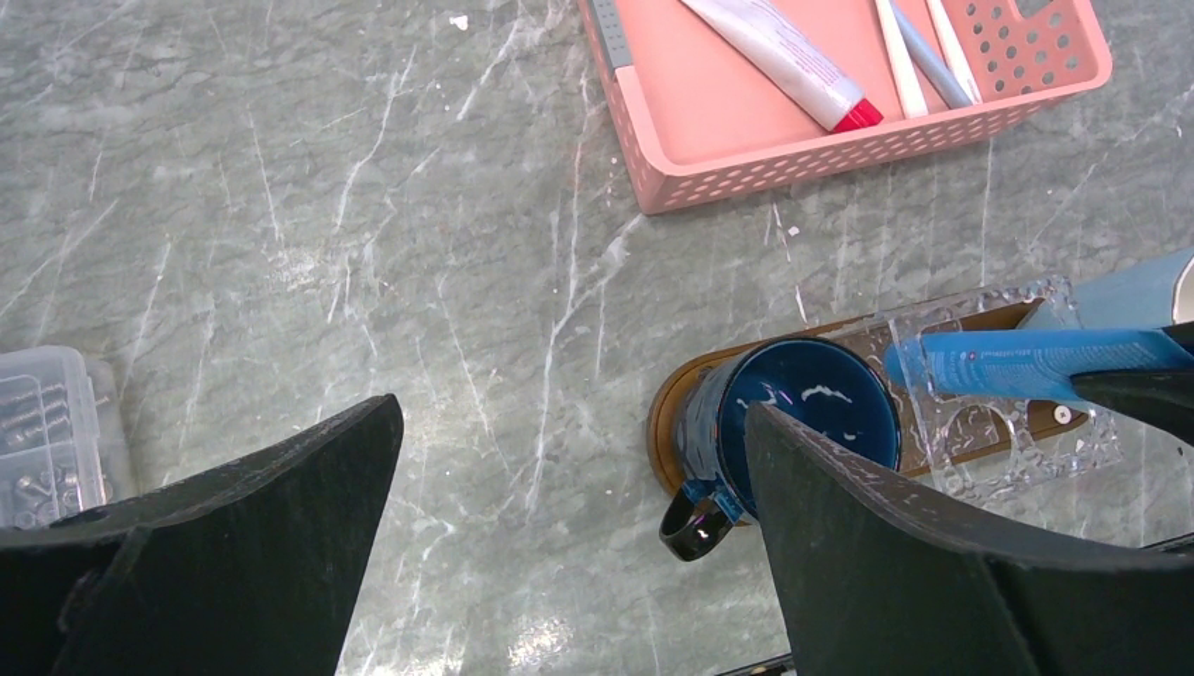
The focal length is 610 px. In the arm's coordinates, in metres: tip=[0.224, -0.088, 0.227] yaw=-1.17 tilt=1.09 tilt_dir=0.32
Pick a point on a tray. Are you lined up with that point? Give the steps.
Tray: pixel (662, 409)
Going straight down, the gripper lands at: (530, 442)
Gap right in the image ≈ 0.073 m
Gap up in the image ≈ 0.018 m
Image right, in the arm's axes = (cos(yaw), sin(yaw)) = (cos(-1.17), sin(-1.17)) = (0.390, -0.921)
Image up, in the arm's axes = (-sin(yaw), cos(yaw)) = (0.921, 0.390)
Move = gap right · image right + gap up · image up = 0.073 · (0.390, -0.921) + 0.018 · (0.921, 0.390) = (0.045, -0.060) m
Goal = tip + move = (0.224, -0.088) + (0.045, -0.060) = (0.269, -0.148) m
Length of the move = √(0.045² + (-0.060)²) = 0.075 m
Lined up (within 0.02 m)? 0.075 ≥ 0.02, so no
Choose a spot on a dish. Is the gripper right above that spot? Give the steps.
Dish: pixel (986, 437)
Going straight down, the gripper lands at: (530, 442)
Gap right in the image ≈ 0.209 m
Gap up in the image ≈ 0.001 m
Image right, in the arm's axes = (cos(yaw), sin(yaw)) = (cos(-1.17), sin(-1.17)) = (0.390, -0.921)
Image up, in the arm's axes = (-sin(yaw), cos(yaw)) = (0.921, 0.390)
Move = gap right · image right + gap up · image up = 0.209 · (0.390, -0.921) + 0.001 · (0.921, 0.390) = (0.082, -0.192) m
Goal = tip + move = (0.224, -0.088) + (0.082, -0.192) = (0.306, -0.280) m
Length of the move = √(0.082² + (-0.192)²) = 0.209 m
Lined up (within 0.02 m)? 0.209 ≥ 0.02, so no
